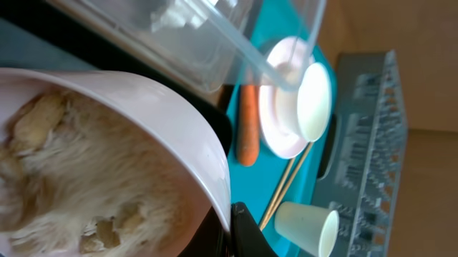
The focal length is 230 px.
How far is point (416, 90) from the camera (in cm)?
75.0
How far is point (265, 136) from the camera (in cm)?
32.0
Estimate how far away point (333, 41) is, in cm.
52.3
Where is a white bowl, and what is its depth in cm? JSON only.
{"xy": [137, 97], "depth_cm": 8.2}
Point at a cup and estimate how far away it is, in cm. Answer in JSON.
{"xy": [305, 222], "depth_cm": 35.3}
